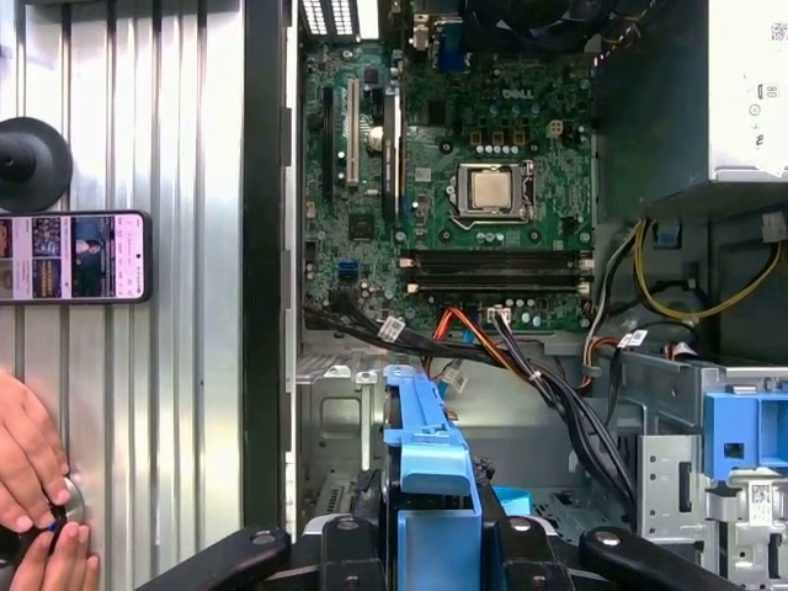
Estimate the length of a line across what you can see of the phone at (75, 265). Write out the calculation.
True size ≈ 7.7 cm
Opposite edges: (74, 211), (76, 301)
Apparent size = √((76 - 74)² + (301 - 211)²) = 90 px
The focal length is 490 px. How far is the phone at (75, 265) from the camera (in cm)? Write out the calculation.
Distance from the camera = focal length × true size / apparent size = 490 × 7.7 / 90 = 41.9 cm
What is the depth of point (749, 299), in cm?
37.0
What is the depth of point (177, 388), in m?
0.426
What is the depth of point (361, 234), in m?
0.409
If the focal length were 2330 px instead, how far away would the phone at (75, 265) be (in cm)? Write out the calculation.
Distance from the camera = focal length × true size / apparent size = 2330 × 7.7 / 90 = 199.3 cm
